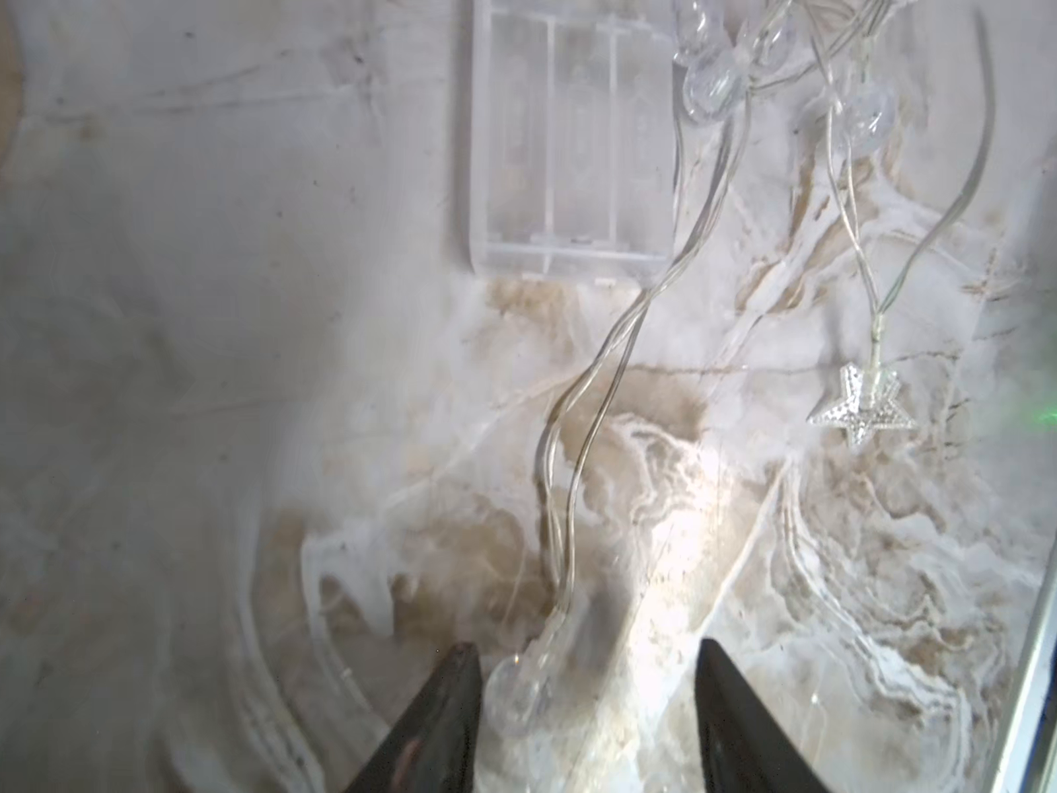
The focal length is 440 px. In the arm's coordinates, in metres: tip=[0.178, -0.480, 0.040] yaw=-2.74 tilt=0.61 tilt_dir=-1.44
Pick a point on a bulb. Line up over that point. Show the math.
Bulb: pixel (512, 686)
Spot straight below the gripper: (574, 625)
Gap right in the image ~ -0.016 m
Gap up in the image ~ -0.014 m
Image right, in the arm's axes = (cos(yaw), sin(yaw)) = (cos(-2.74), sin(-2.74)) = (-0.920, -0.391)
Image up, in the arm's axes = (-sin(yaw), cos(yaw)) = (0.391, -0.920)
Move = gap right * image right + gap up * image up = -0.016 * (-0.920, -0.391) + (-0.014) * (0.391, -0.920) = (0.009, 0.019) m
Target = tip + move = (0.178, -0.480) + (0.009, 0.019) = (0.187, -0.461) m
Length of the move = sqrt(0.009**2 + 0.019**2) = 0.021 m
Lined up before moving (within 0.02 m)? 0.021 >= 0.02, so no
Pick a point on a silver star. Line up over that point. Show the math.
Silver star: pixel (863, 405)
Spot straight below the gripper: (574, 625)
Gap right in the image ~ 0.091 m
Gap up in the image ~ 0.057 m
Image right, in the arm's axes = (cos(yaw), sin(yaw)) = (cos(-2.74), sin(-2.74)) = (-0.920, -0.391)
Image up, in the arm's axes = (-sin(yaw), cos(yaw)) = (0.391, -0.920)
Move = gap right * image right + gap up * image up = 0.091 * (-0.920, -0.391) + 0.057 * (0.391, -0.920) = (-0.061, -0.088) m
Target = tip + move = (0.178, -0.480) + (-0.061, -0.088) = (0.117, -0.568) m
Length of the move = sqrt((-0.061)**2 + (-0.088)**2) = 0.107 m
Lined up before moving (within 0.02 m)? 0.107 >= 0.02, so no
